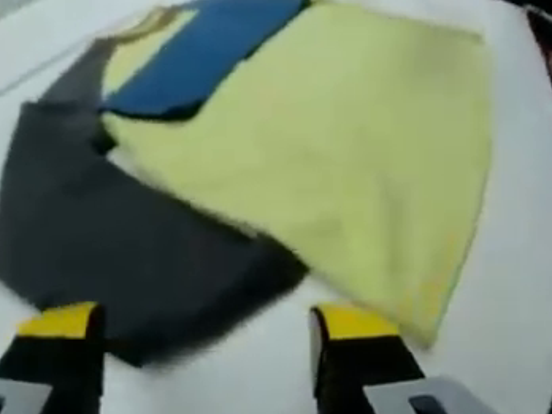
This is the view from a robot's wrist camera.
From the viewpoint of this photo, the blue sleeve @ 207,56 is 11 in away.
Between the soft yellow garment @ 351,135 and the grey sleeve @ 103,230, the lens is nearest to the grey sleeve.
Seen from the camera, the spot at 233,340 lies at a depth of 5 in.
